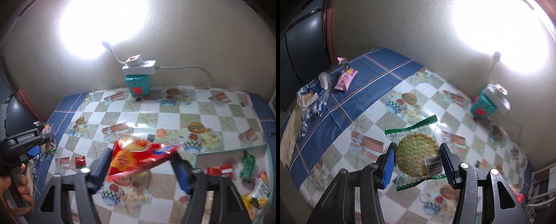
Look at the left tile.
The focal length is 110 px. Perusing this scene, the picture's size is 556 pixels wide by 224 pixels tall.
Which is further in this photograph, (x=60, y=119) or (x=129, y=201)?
(x=60, y=119)

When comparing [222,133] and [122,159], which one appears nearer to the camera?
[122,159]

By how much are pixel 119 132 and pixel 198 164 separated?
24.1cm

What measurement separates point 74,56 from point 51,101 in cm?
58.5

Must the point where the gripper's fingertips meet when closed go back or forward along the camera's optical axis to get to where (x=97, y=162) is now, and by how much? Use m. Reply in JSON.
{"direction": "back", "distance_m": 0.046}

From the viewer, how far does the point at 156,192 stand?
0.646 ft

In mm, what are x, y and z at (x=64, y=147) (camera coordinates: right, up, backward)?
(-297, -101, -330)

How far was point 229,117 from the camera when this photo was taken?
0.259m

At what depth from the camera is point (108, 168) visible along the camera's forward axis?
0.296 ft

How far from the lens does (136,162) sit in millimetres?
93

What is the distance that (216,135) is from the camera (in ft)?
0.789

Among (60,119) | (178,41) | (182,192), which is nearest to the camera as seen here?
(182,192)

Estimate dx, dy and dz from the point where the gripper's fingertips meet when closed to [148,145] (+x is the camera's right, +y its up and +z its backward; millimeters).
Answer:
(8, 11, 21)

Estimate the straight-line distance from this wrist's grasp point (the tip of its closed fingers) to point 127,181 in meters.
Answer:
0.149

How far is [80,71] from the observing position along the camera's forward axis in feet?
1.399

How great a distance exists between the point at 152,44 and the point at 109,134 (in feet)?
1.108

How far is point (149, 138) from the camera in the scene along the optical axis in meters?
0.285

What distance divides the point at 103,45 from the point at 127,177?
41.2 cm

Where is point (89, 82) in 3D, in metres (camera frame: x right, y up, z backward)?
(-0.264, 0.202, -0.482)

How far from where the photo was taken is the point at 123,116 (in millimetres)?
358

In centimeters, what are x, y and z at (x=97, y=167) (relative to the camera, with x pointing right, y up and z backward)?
(-3.4, -3.8, -7.6)

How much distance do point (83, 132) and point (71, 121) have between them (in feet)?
0.385

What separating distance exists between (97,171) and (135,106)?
0.319 metres

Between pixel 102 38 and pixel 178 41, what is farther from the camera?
pixel 102 38

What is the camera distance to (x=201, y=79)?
1.148 feet

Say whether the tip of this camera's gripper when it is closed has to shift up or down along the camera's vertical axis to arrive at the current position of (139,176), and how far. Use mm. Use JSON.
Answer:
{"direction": "down", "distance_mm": 96}

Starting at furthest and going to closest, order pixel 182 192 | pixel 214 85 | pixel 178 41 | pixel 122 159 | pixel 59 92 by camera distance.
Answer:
pixel 59 92 > pixel 214 85 > pixel 178 41 > pixel 182 192 > pixel 122 159
